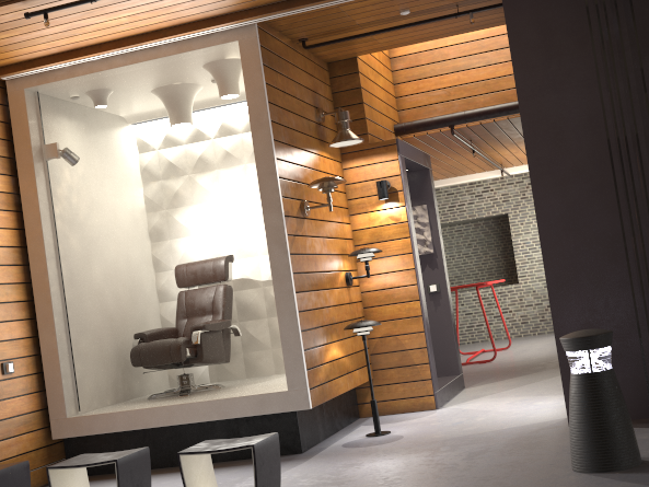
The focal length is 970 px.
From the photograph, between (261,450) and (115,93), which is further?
(115,93)

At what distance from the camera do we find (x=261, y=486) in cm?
480

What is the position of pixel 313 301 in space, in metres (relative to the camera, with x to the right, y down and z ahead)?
(-0.08, 0.42, 7.02)

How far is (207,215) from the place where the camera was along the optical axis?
8.65 metres

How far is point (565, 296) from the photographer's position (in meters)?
6.24

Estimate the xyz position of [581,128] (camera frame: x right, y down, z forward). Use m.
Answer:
(1.67, -0.74, 6.23)

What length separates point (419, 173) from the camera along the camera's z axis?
31.0 feet

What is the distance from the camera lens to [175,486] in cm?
625

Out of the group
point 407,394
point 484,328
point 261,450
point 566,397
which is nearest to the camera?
point 261,450

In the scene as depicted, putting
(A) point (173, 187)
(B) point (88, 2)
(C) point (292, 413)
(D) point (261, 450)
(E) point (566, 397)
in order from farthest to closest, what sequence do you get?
(A) point (173, 187) > (C) point (292, 413) > (E) point (566, 397) > (B) point (88, 2) > (D) point (261, 450)

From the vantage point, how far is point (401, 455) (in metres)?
6.10

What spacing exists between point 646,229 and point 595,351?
1.39 metres

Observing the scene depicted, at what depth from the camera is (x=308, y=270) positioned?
23.0ft

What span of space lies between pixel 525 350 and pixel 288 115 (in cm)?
679

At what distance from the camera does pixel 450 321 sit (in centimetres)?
934

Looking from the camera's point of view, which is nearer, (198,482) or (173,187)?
(198,482)

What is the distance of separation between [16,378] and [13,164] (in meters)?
1.59

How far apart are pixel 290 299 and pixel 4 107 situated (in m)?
2.65

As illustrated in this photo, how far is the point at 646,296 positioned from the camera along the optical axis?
20.0ft

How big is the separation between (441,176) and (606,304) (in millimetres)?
7443

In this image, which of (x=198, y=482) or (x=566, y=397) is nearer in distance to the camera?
(x=198, y=482)

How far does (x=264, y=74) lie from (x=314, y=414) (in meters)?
2.50

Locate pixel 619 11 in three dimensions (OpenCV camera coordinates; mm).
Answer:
(1899, -1491, 6165)
